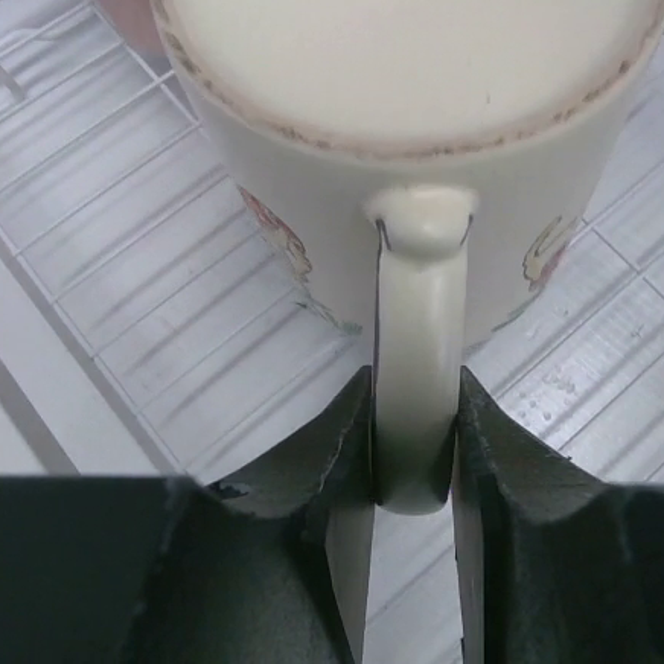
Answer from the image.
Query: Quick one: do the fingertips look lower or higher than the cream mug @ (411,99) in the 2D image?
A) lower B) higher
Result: A) lower
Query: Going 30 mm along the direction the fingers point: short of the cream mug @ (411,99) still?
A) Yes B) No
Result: B) No
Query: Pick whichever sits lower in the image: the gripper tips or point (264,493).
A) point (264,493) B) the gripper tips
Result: A) point (264,493)
